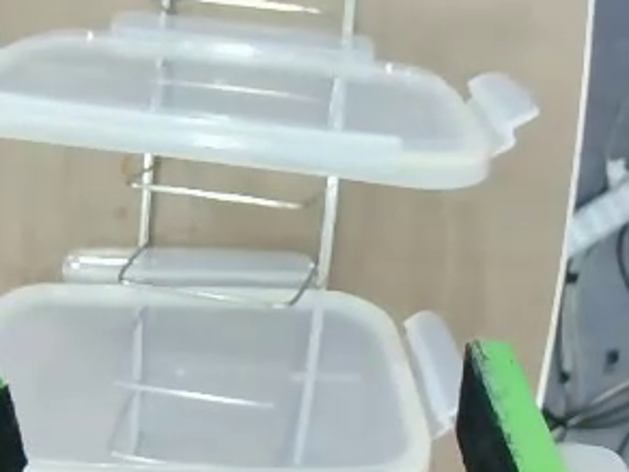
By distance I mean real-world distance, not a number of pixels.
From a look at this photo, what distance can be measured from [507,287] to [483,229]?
3.2 centimetres

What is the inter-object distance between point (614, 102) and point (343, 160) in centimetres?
114.5

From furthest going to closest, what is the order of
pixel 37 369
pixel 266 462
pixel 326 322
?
pixel 326 322 → pixel 37 369 → pixel 266 462

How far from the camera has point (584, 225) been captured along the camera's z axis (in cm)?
126.2

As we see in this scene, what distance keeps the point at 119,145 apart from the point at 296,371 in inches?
5.66

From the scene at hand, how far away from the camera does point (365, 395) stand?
308mm

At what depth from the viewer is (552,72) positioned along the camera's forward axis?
1.204ft

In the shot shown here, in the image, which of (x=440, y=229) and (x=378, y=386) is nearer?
(x=378, y=386)

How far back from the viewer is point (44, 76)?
245mm

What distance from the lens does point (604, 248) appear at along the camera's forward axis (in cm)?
128.3

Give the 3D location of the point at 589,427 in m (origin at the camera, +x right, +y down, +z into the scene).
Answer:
(0.503, 0.350, 1.348)

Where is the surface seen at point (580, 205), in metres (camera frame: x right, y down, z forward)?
(0.444, -0.047, 1.258)

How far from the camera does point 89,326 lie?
335 millimetres

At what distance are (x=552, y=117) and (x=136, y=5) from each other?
21.1 centimetres

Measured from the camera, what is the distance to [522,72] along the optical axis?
367mm

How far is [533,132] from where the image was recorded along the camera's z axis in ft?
1.221

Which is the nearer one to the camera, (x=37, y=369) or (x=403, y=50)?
(x=37, y=369)

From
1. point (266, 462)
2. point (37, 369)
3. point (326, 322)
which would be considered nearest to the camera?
point (266, 462)

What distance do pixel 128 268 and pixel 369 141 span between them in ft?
0.663

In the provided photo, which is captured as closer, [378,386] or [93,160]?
[378,386]

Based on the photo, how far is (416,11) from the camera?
36.3 cm

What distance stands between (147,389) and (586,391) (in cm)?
119.5

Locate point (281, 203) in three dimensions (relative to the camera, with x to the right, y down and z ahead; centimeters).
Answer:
(-1.6, -1.5, 37.8)
